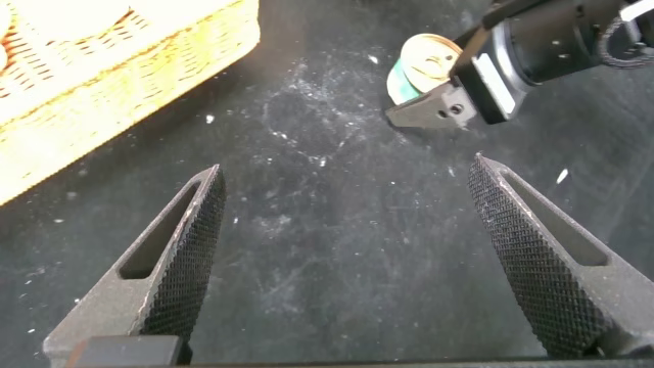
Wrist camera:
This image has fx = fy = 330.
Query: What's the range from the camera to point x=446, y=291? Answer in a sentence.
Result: From the viewpoint of this photo, point x=446, y=291 is 247 millimeters away.
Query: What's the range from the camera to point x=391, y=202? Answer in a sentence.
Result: Point x=391, y=202 sits 261 millimeters from the camera.
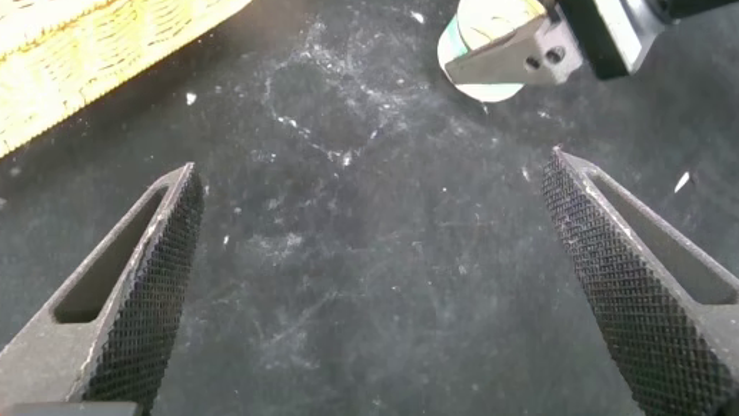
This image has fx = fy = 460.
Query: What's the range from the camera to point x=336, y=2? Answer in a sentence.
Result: From the viewpoint of this photo, point x=336, y=2 is 287 millimeters away.
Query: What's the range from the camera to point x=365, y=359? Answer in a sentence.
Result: Point x=365, y=359 sits 231 millimeters from the camera.
